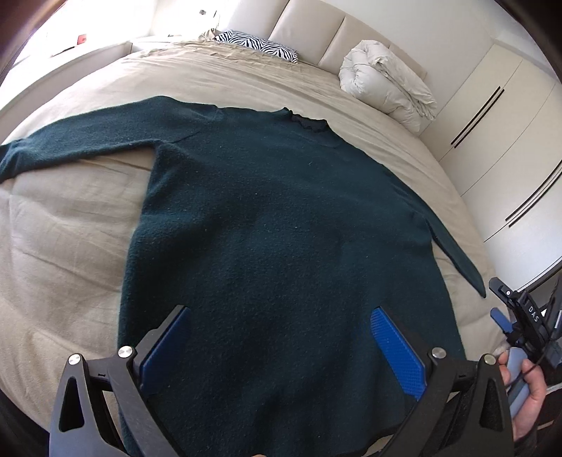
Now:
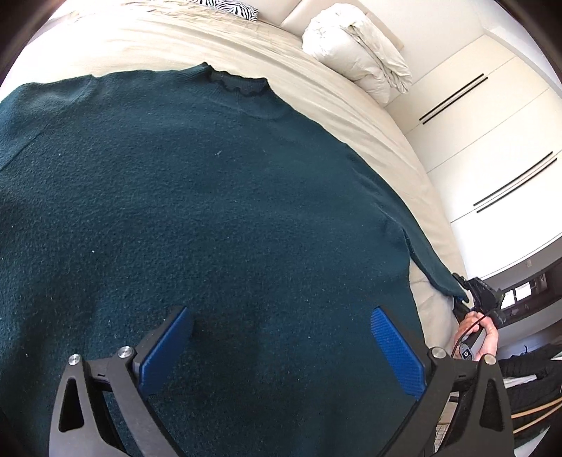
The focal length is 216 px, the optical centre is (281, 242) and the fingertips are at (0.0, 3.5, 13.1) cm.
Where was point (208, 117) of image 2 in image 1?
[299, 143]
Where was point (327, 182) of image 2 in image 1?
[370, 186]
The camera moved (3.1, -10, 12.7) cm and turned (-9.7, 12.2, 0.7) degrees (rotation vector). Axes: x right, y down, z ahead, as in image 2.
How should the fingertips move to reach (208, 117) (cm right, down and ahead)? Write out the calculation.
Same point in image 1: (299, 143)
Lens distortion: too large to triangulate
Depth by eye ~ 18.4 cm
Right of the camera ~ -7.4 cm
Down from the camera ~ -12.7 cm
From the fingertips = (right, down, depth) - fingertips = (-7.4, -12.7, 18.4) - (0.0, 3.5, 13.1) = (-7.4, -16.2, 5.3) cm
Between the fingers? no
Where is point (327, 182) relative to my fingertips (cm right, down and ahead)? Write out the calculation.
Same point in image 1: (370, 186)
Lens distortion: too large to triangulate
Depth by eye ~ 26.1 cm
Right of the camera ~ 5.8 cm
Down from the camera ~ -7.6 cm
From the fingertips = (right, down, depth) - fingertips = (5.8, -7.6, 26.1) - (0.0, 3.5, 13.1) = (5.8, -11.1, 13.0) cm
Between the fingers? no
